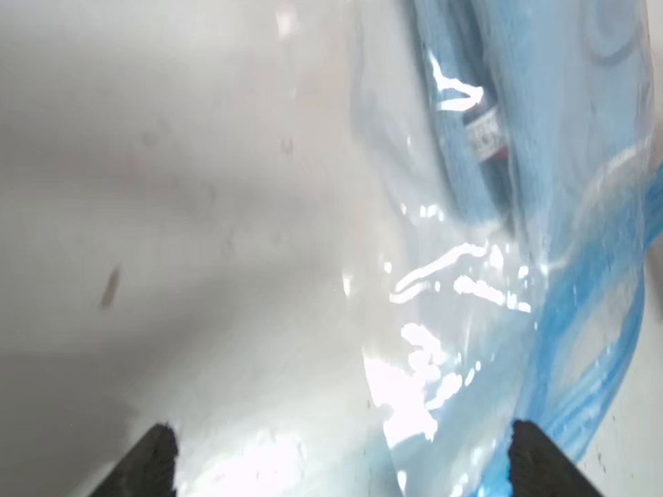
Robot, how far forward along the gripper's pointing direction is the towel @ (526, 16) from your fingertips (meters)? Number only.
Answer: 0.100
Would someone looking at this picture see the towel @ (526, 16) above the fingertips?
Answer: yes
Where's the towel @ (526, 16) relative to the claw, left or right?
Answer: right
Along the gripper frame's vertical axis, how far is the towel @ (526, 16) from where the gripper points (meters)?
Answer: 0.065 up
